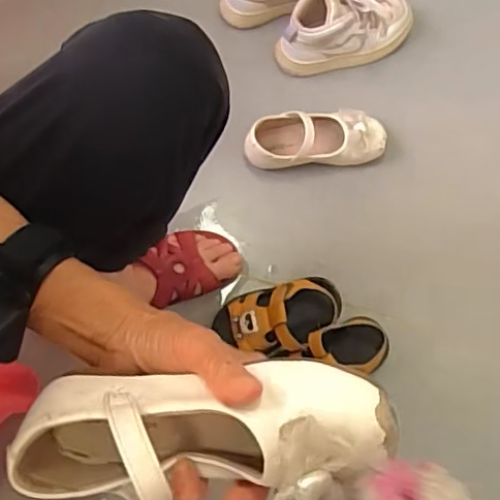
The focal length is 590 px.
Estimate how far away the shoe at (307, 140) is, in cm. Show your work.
Opposite edges: (244, 143), (387, 135)
Physical size parallel to the image plane ~ 19.2 cm
Size in the image = sqrt((387 - 244)**2 + (143 - 135)**2) = 143 px
Depth = focal length * physical size / size in the image = 590 * 19.2 / 143 = 79.2 cm
